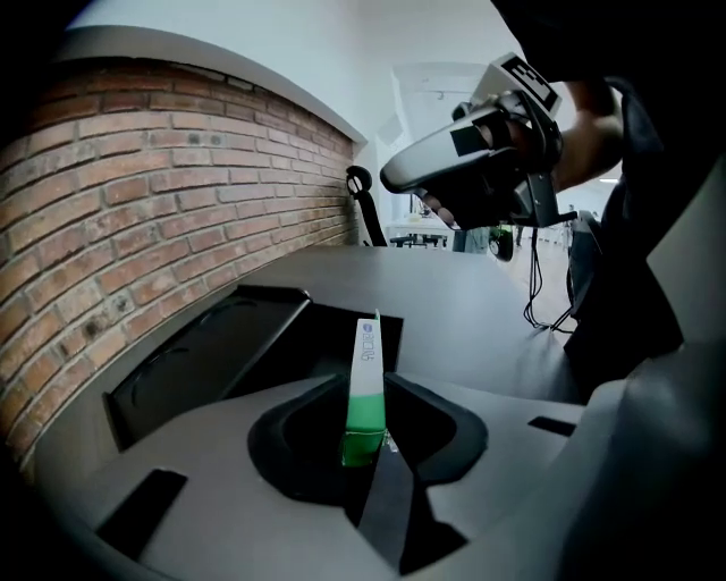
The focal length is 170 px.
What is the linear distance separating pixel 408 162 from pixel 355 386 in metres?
0.147

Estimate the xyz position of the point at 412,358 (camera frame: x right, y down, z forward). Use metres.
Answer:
(0.062, 0.089, 0.209)

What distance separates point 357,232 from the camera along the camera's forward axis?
136.5 centimetres

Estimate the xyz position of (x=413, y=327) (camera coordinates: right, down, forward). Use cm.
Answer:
(7.7, 6.0, 26.1)

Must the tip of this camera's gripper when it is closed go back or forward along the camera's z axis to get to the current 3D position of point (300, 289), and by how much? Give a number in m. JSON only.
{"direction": "forward", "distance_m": 0.106}

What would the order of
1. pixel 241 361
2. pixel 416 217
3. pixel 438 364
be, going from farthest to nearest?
pixel 416 217 → pixel 438 364 → pixel 241 361

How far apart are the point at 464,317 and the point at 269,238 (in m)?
0.666

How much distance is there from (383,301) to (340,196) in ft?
3.195

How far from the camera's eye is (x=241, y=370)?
12.3cm

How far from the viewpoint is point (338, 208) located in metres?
1.045

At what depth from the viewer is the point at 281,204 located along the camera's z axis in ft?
2.032

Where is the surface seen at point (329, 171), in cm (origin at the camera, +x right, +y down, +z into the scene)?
(-20.8, -69.7, 89.1)

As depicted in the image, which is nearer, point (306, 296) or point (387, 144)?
point (306, 296)

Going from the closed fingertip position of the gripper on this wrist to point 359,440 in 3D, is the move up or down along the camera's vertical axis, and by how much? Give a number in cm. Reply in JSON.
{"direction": "down", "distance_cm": 2.9}

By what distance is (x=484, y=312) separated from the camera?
0.279 metres

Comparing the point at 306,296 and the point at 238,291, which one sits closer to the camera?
the point at 306,296

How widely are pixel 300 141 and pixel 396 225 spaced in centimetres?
98.1

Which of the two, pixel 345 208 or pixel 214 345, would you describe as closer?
pixel 214 345

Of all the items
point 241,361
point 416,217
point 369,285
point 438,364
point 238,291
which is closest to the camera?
point 241,361

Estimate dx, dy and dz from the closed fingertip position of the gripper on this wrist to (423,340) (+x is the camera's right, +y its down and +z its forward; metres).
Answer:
(0.077, 0.021, 0.123)

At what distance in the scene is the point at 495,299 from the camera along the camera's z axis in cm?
31.6

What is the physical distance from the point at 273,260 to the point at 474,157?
27.14 inches

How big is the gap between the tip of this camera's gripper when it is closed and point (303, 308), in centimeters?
13.2

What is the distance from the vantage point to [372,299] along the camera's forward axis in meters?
0.344

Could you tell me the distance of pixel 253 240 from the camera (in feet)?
1.717

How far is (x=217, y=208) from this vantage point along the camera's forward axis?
1.248 ft

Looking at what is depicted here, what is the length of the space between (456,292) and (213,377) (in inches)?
16.41
